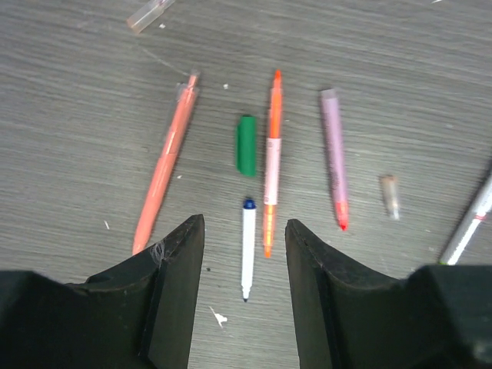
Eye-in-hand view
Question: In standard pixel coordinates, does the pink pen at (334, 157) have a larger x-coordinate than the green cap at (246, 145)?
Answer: yes

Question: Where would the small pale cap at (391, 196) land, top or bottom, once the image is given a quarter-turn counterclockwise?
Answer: top

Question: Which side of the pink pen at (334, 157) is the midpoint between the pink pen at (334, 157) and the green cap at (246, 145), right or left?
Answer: left

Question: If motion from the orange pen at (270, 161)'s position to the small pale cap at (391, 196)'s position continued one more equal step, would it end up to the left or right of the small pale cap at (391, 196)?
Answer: right

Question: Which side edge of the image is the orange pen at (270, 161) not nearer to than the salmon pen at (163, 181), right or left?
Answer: left

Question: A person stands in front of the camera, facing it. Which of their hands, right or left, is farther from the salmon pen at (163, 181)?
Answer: left

